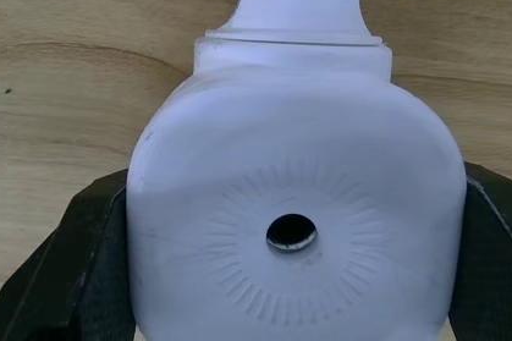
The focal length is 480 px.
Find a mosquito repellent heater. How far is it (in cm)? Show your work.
Location: (293, 229)
Edge pixels: (143, 132), (450, 132)
Apparent span = 450 - 143 = 307 px
Physical span: about 4.9 cm
Depth = focal length * physical span / apparent span = 480 * 4.9 / 307 = 7.7 cm
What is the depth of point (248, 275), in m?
0.079
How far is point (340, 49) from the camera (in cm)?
7.9
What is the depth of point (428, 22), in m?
0.113
